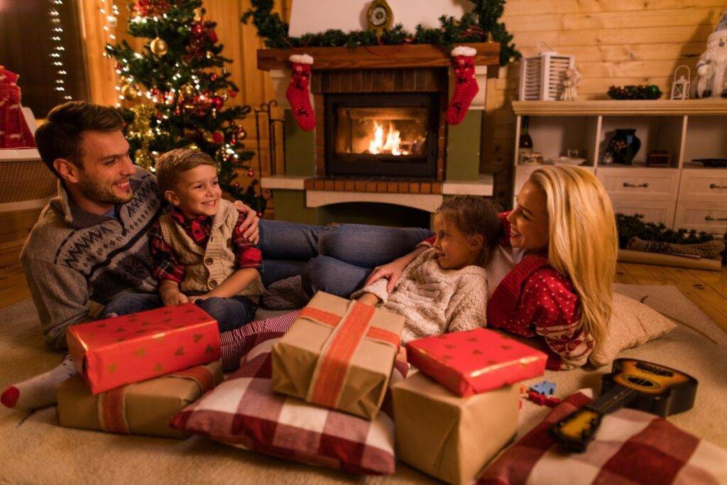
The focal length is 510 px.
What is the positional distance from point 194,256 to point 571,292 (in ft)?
3.97

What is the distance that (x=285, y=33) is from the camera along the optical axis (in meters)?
3.34

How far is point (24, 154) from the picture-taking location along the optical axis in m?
2.71

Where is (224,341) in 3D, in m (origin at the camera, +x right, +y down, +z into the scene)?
(-0.41, 0.30, 1.52)

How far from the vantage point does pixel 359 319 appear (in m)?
1.21

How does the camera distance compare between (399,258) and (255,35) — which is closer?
(399,258)

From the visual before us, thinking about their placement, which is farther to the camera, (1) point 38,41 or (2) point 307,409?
(1) point 38,41

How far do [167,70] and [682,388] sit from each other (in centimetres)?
321

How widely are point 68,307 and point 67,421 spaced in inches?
18.4

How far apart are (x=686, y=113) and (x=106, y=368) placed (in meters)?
3.33

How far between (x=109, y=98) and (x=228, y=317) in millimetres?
3258

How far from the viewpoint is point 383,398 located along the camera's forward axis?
1067 millimetres

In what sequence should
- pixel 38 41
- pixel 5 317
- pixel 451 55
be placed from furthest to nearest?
pixel 38 41 → pixel 451 55 → pixel 5 317

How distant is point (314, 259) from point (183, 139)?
1859mm

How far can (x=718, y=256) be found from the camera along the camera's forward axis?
2891 mm

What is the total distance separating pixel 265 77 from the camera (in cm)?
413

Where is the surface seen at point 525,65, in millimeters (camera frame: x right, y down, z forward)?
(1075, -1177, 3404)

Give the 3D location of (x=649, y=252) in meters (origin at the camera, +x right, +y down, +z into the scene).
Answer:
(1.66, 0.06, 2.97)

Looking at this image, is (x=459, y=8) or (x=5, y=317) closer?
(x=5, y=317)

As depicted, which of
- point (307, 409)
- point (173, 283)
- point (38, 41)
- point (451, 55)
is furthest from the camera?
point (38, 41)

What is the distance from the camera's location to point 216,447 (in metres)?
1.18

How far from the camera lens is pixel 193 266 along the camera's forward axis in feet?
5.82

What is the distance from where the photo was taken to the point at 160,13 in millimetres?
3236
